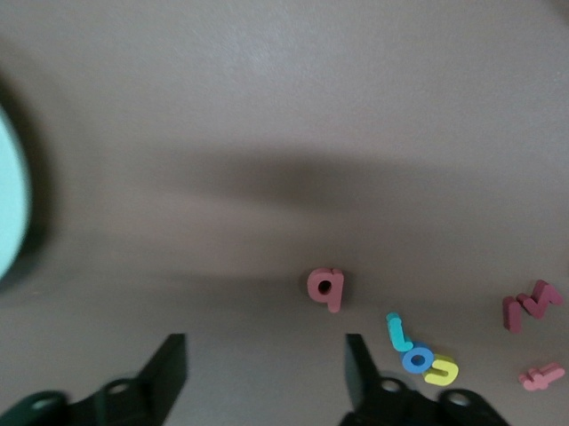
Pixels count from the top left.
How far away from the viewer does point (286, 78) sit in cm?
21.0 centimetres.
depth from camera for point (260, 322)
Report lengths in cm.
26.1 centimetres.
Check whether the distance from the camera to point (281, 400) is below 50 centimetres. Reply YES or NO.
YES.
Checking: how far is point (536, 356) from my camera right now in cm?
27.6 centimetres.
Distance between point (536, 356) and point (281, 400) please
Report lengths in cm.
21.0 centimetres.
